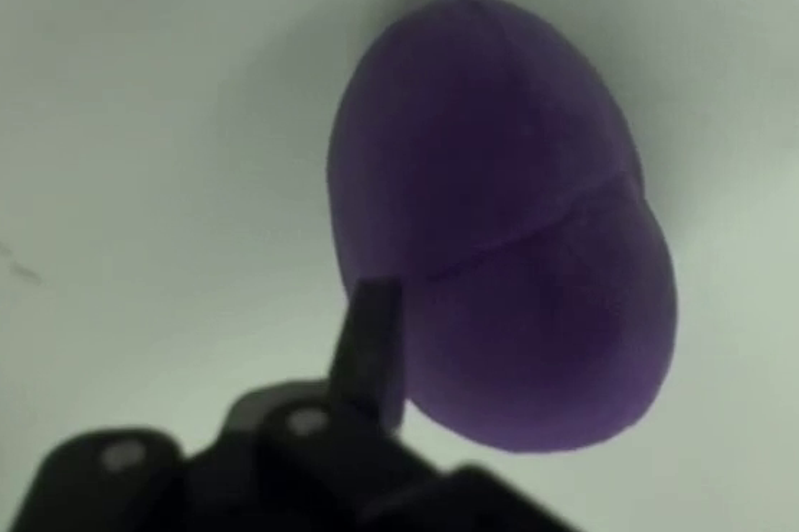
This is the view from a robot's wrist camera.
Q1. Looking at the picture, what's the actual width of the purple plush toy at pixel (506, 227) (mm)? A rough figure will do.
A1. 58 mm

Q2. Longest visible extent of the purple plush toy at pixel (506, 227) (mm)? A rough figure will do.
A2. 85 mm

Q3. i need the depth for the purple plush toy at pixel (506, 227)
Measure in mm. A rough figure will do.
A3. 176 mm

